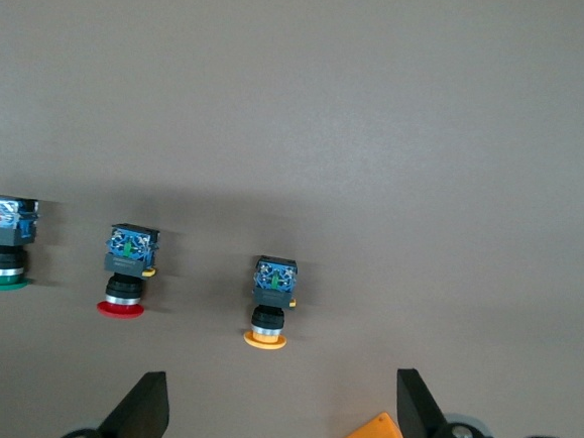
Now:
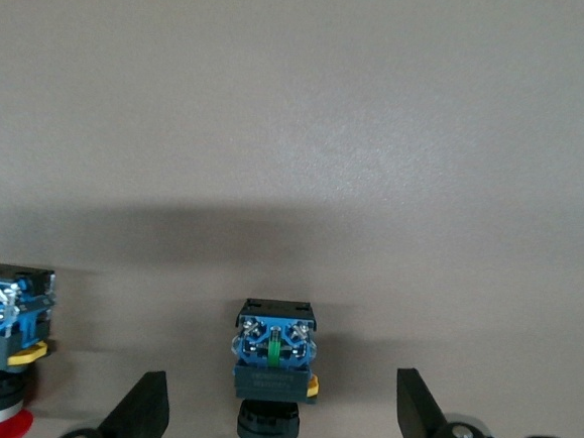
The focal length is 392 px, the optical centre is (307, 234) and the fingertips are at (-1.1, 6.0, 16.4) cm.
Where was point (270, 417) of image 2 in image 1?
[270, 314]
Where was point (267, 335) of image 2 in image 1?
[272, 273]
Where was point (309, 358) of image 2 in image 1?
[292, 286]
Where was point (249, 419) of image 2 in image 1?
[259, 315]
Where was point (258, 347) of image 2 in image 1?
[267, 279]
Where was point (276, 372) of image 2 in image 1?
[275, 292]
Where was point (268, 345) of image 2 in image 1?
[272, 278]
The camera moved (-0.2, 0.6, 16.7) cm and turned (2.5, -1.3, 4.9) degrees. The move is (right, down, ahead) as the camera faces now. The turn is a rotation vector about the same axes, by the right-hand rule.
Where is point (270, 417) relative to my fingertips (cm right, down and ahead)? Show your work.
In image 1: (270, 314)
Lens distortion: small
Corrected for the turn = (270, 314) rotated by (-2.5, 1.3, -4.9) degrees = (286, 334)
Shift in y = 334 - 417 = -83 px
Pixels from centre = 334 - 234 = 100 px
Depth = (focal length × move down - pixels from centre × move ahead) / shift = (392 × 0.6 - 100 × 16.7) / (-83) = (235.2 - 1670) / (-83) = -1434.8 / (-83) = 17.3 cm
Right of the camera = (x - centre x) × depth / focal length = (270 - 307) × 17.3 / 392 = -1.6 cm
Down from the camera = (y - centre y) × depth / focal length = (417 - 234) × 17.3 / 392 = 8.1 cm
From the fingertips = (right, down, depth) - fingertips = (-1.6, 8.1, 17.3) - (-1.1, 6.0, 16.4) = (-0.5, 2.1, 0.9) cm
Between the fingers? no
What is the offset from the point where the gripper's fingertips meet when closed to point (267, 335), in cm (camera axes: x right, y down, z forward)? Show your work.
In image 1: (272, 273)
Lens distortion: small
Corrected for the turn = (272, 273) rotated by (-2.5, 1.3, -4.9) degrees = (285, 293)
Shift in y = 293 - 335 = -42 px
Pixels from centre = 293 - 234 = 59 px
Depth = (focal length × move down - pixels from centre × move ahead) / shift = (392 × 0.6 - 59 × 16.7) / (-42) = (235.2 - 985.3) / (-42) = -750.1 / (-42) = 17.9 cm
Right of the camera = (x - centre x) × depth / focal length = (267 - 307) × 17.9 / 392 = -1.8 cm
Down from the camera = (y - centre y) × depth / focal length = (335 - 234) × 17.9 / 392 = 4.6 cm
From the fingertips = (right, down, depth) - fingertips = (-1.8, 4.6, 17.9) - (-1.1, 6.0, 16.4) = (-0.7, -1.4, 1.5) cm
Between the fingers? no
